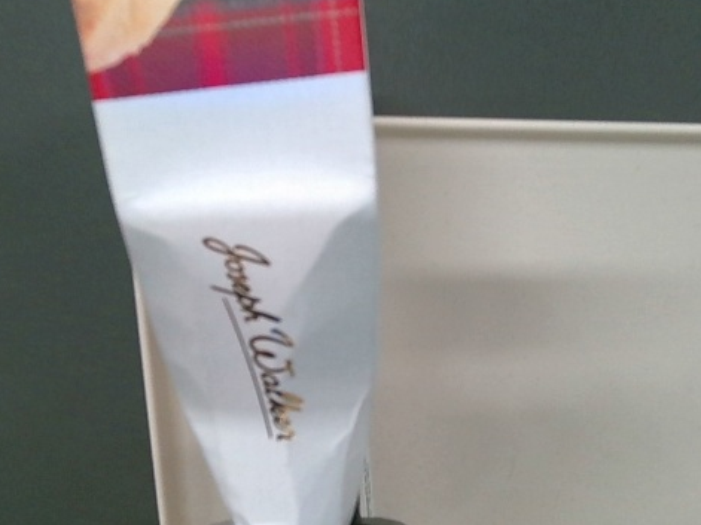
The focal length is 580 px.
farther from viewpoint the white panel seen at x=600, y=338 vs the box seen at x=244, y=234: the white panel
the tray seen at x=585, y=384 distance to camera: 23 cm
the surface at x=695, y=84 z distance from camera: 21 cm
the surface at x=509, y=21 depth value: 20 cm
